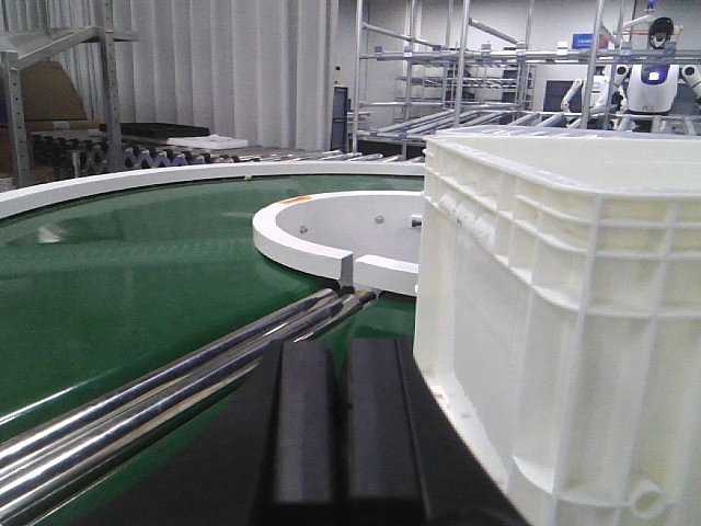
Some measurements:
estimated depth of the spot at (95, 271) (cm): 77.1
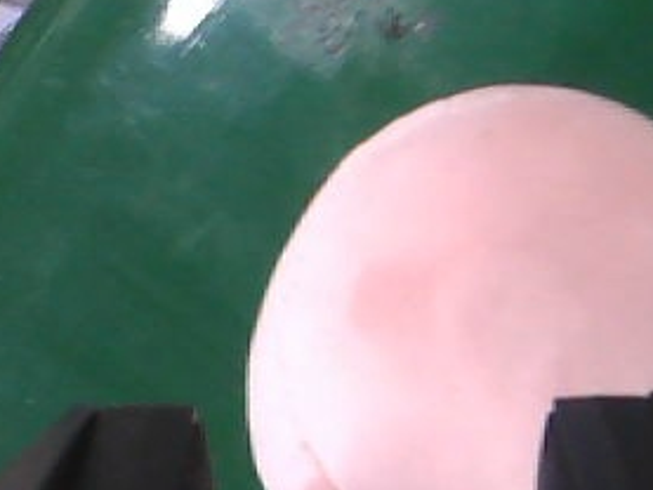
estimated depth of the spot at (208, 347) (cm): 24.6
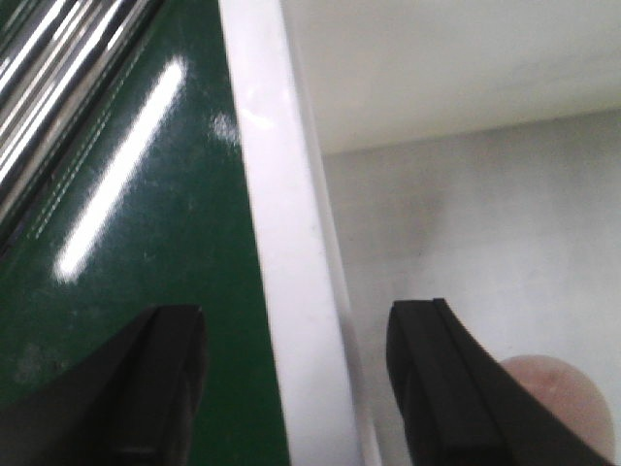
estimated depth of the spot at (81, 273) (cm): 31.6
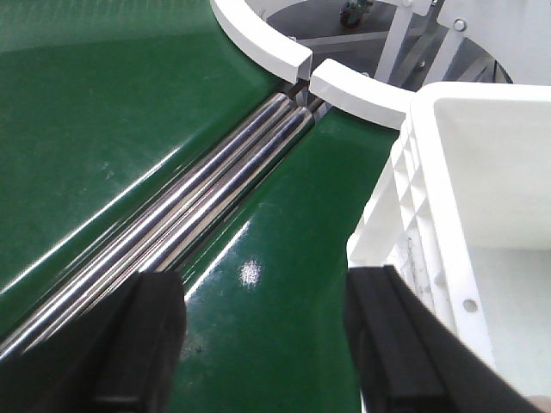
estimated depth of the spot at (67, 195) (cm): 49.4
